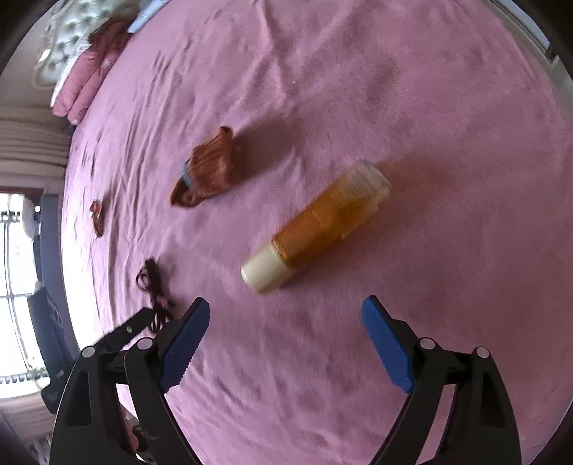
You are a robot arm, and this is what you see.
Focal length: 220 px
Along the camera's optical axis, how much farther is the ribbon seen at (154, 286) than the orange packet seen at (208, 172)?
about 7.5 centimeters
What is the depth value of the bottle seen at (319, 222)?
about 14.0 centimeters
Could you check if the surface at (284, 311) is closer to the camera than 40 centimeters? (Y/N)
Y
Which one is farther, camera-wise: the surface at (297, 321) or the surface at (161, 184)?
the surface at (161, 184)
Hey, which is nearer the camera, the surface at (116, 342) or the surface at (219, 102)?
the surface at (116, 342)
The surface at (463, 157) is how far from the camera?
about 11.4 centimeters
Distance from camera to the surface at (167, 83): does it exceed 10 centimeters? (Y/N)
Y
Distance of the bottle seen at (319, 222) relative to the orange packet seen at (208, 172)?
about 10.2 centimeters
